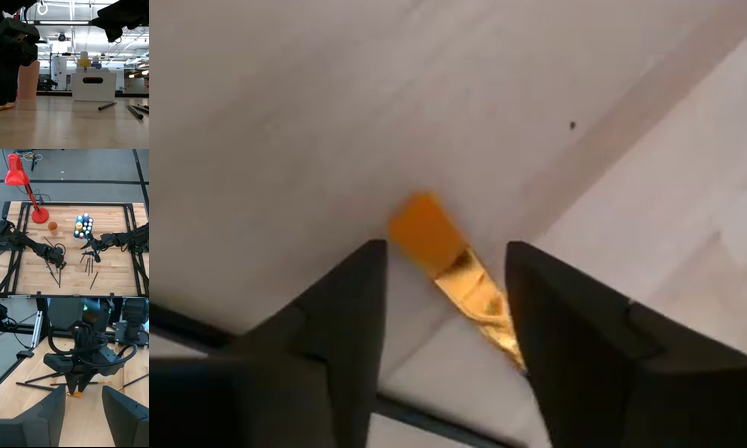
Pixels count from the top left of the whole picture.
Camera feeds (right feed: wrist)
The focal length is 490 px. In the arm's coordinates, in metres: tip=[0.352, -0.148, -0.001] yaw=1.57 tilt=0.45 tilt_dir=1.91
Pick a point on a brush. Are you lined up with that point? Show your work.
Brush: pixel (448, 266)
Where the gripper would land: (441, 260)
Offset right in the image ≈ 0.002 m
Offset up in the image ≈ -0.002 m
Image right, in the arm's axes = (cos(yaw), sin(yaw)) = (cos(1.57), sin(1.57)) = (0.001, 1.000)
Image up, in the arm's axes = (-sin(yaw), cos(yaw)) = (-1.000, 0.001)
Move = offset right * image right + offset up * image up = 0.002 * (0.001, 1.000) + (-0.002) * (-1.000, 0.001) = (0.002, 0.002) m
New position = tip + move = (0.352, -0.148) + (0.002, 0.002) = (0.354, -0.146) m
Distance to move = sqrt(0.002^2 + 0.002^2) = 0.003 m
Lined up (within 0.02 m)? 0.003 < 0.02, so yes
